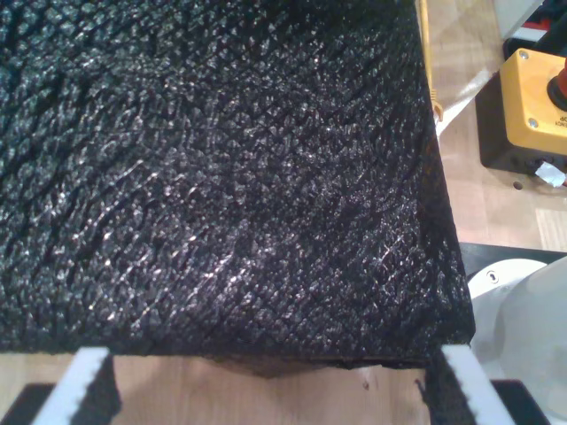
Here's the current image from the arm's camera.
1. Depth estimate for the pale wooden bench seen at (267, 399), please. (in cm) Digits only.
31.6
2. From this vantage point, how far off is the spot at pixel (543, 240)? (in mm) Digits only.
402
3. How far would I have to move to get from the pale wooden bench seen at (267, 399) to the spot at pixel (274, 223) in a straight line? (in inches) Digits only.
4.7
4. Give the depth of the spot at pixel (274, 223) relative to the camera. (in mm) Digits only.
255
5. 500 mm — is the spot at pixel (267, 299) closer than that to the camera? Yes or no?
yes
